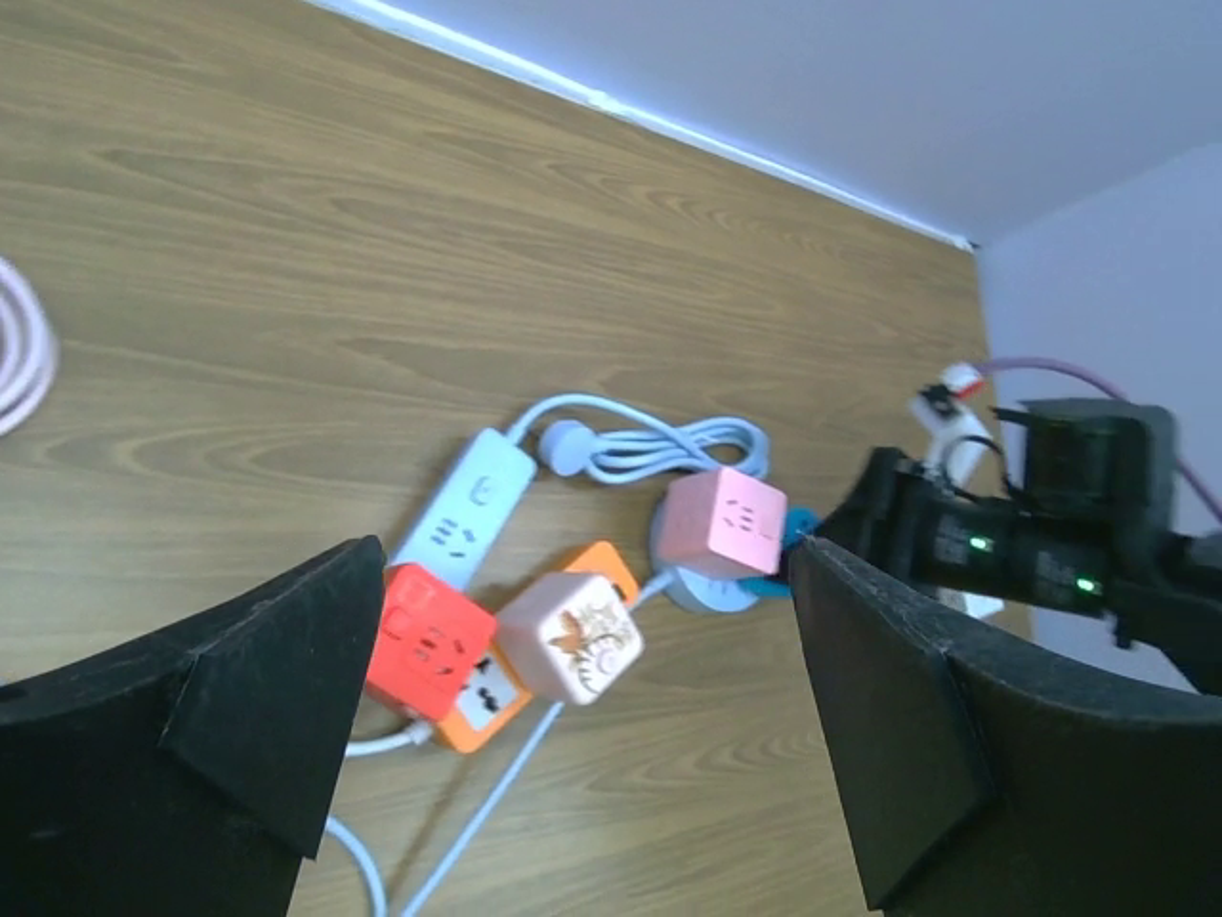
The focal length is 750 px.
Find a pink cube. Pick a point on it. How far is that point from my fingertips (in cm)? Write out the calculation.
Where the fingertips would meet: at (586, 550), depth ≈ 14.9 cm
Pink cube: at (722, 516), depth ≈ 48.2 cm
Forward = object depth - fingertip depth = 48.2 - 14.9 = 33.3 cm
Right of the fingertips ≈ 7.4 cm
Down from the fingertips ≈ 1.4 cm
Total distance = sqrt(forward^2 + right^2 + down^2) = sqrt(33.3^2 + 7.4^2 + 1.4^2) = 34.1 cm
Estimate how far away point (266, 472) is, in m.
0.42
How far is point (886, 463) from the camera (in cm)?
47.0
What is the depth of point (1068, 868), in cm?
6.4
